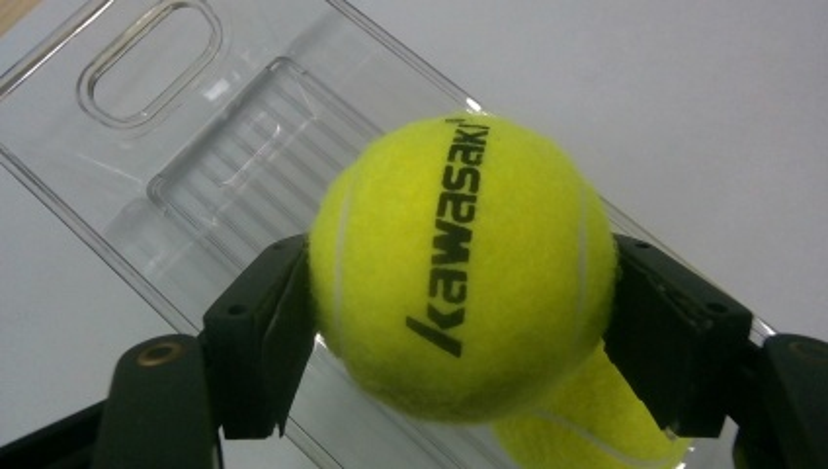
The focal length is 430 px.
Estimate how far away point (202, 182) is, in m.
0.19
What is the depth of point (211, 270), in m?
0.18
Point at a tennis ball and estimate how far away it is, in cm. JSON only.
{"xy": [461, 249], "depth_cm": 5.9}
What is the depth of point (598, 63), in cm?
20.3
